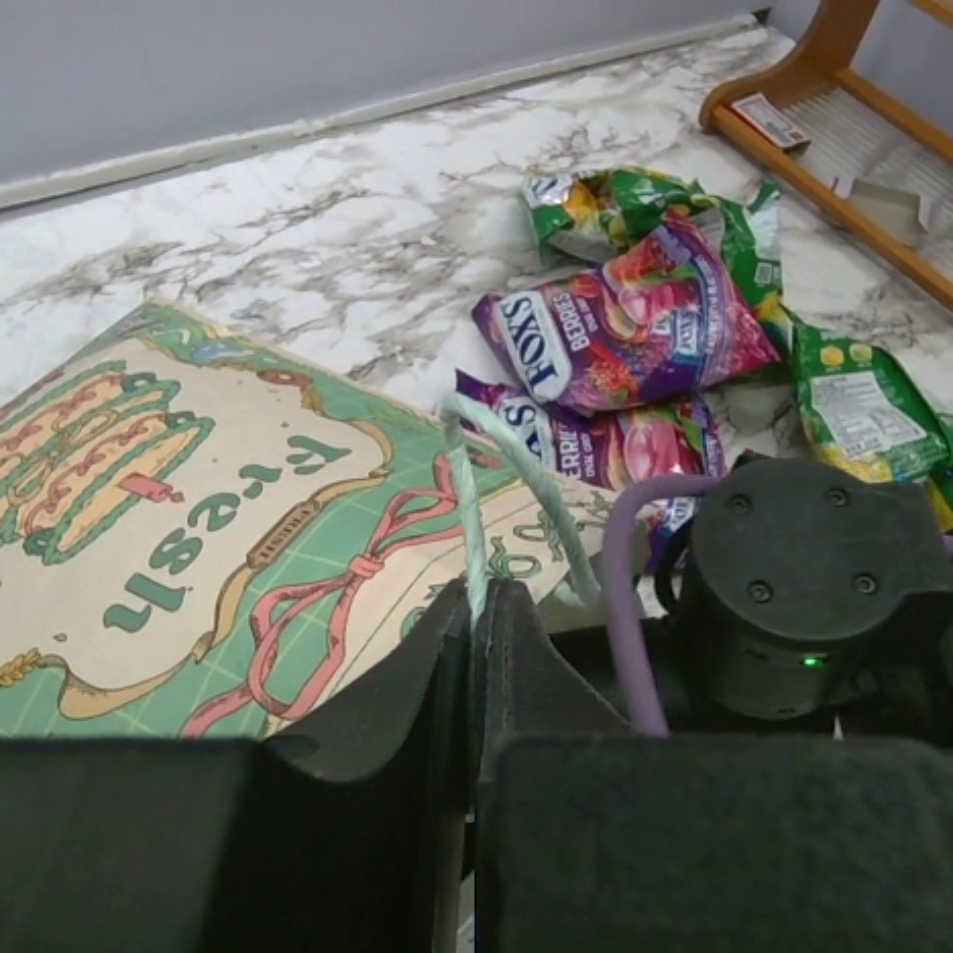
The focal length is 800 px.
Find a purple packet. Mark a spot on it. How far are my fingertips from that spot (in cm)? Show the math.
Where the fingertips would meet: at (481, 599), depth ≈ 14.9 cm
Purple packet: at (650, 326), depth ≈ 45.1 cm
Forward = object depth - fingertip depth = 45.1 - 14.9 = 30.2 cm
Right of the fingertips ≈ 8.1 cm
Down from the fingertips ≈ -11.6 cm
Distance = √(forward² + right² + down²) = √(30.2² + 8.1² + (-11.6)²) = 33.3 cm
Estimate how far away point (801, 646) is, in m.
0.194
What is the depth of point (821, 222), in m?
0.648
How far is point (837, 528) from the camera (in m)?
0.209
